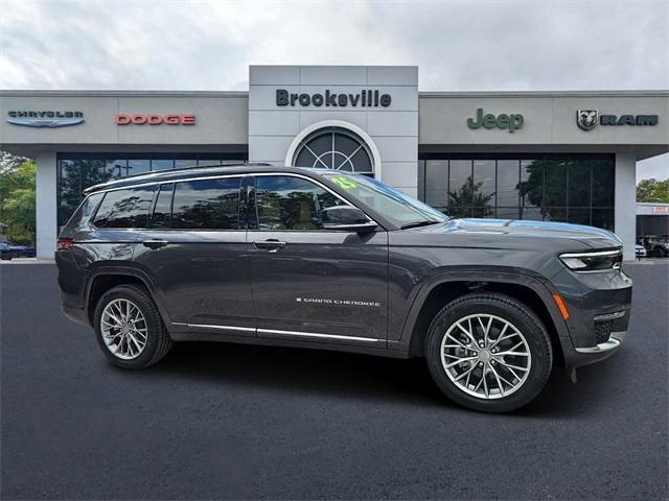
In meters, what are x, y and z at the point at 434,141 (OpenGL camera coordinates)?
(4.57, 5.00, -19.69)

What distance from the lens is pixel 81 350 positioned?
4957 mm

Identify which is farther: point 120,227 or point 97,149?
point 97,149

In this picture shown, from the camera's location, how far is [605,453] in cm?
262

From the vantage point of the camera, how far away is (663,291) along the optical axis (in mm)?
8883

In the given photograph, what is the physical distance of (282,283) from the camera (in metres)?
3.59

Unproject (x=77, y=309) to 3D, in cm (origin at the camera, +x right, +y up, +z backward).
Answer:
(-267, -62, -448)

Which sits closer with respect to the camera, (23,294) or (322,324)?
(322,324)

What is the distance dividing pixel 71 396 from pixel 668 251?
34.3 meters

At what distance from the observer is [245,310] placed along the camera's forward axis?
148 inches

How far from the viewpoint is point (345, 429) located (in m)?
2.96

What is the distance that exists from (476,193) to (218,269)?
2000 centimetres

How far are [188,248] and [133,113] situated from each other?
18869mm

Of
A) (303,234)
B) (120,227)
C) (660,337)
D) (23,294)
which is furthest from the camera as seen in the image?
(23,294)

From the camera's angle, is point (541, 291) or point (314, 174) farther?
point (314, 174)

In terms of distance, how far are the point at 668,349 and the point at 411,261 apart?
3518 millimetres

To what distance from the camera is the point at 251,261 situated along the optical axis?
368 cm

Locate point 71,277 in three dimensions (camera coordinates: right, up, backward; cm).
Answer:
(-275, -28, -450)

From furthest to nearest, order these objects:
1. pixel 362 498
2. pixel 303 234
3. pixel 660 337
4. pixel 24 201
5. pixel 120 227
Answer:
pixel 24 201 > pixel 660 337 > pixel 120 227 > pixel 303 234 > pixel 362 498

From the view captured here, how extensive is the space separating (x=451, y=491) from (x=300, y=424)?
115cm

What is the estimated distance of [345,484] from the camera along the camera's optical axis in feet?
7.75

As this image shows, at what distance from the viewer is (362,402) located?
3404 millimetres

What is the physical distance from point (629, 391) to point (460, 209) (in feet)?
62.6
